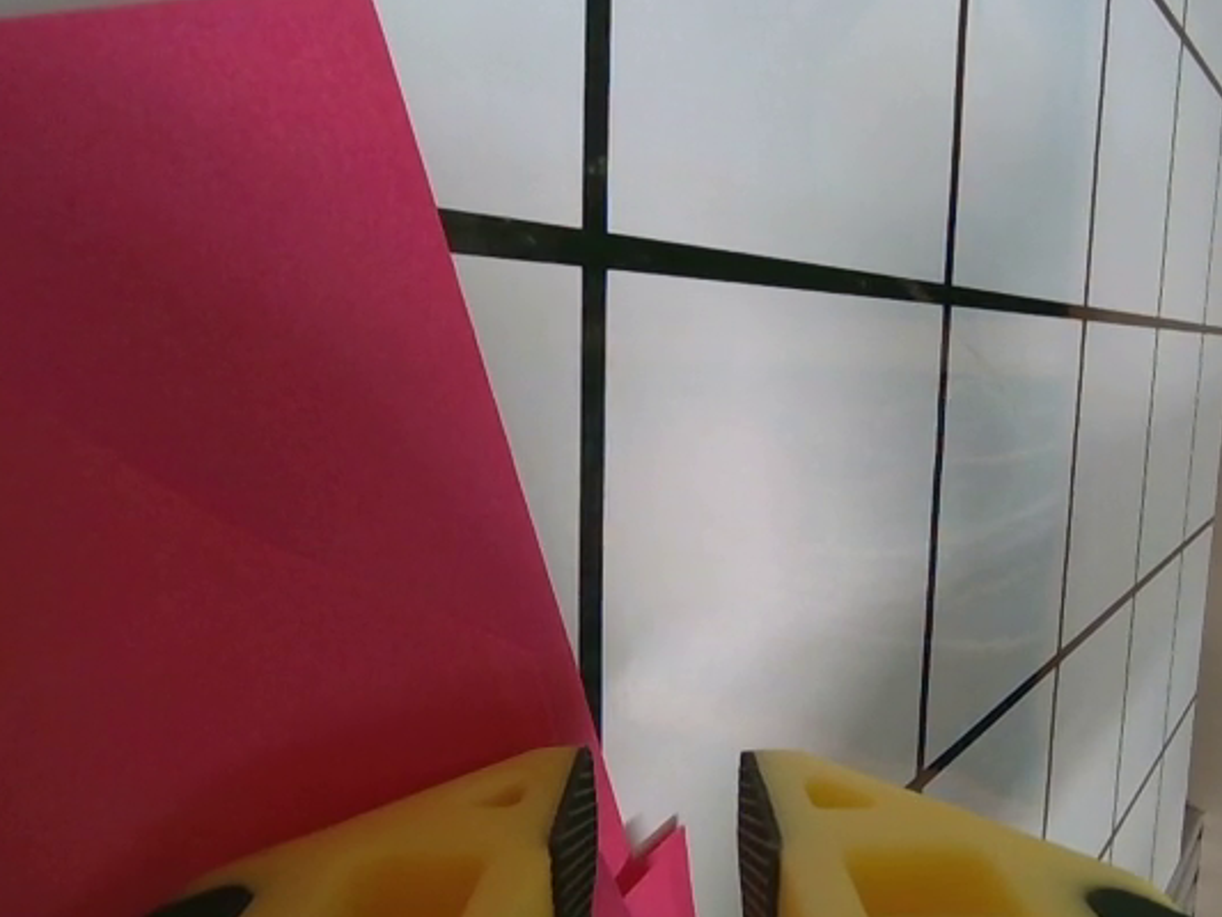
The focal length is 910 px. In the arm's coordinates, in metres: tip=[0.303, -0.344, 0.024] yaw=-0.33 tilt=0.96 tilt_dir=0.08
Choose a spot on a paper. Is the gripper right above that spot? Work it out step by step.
Paper: pixel (200, 477)
Going straight down, the gripper lands at: (575, 755)
Error right in the picture ≈ -0.040 m
Error up in the picture ≈ 0.036 m
Picture right, in the arm's axes = (cos(yaw), sin(yaw)) = (cos(-0.33), sin(-0.33)) = (0.946, -0.324)
Picture up, in the arm's axes = (-sin(yaw), cos(yaw)) = (0.324, 0.946)
Move = error right * picture right + error up * picture up = -0.040 * (0.946, -0.324) + 0.036 * (0.324, 0.946) = (-0.026, 0.047) m
Goal = tip + move = (0.303, -0.344) + (-0.026, 0.047) = (0.277, -0.297) m
Length of the move = sqrt((-0.026)^2 + 0.047^2) = 0.054 m
Lined up (within 0.02 m)? 0.054 >= 0.02, so no
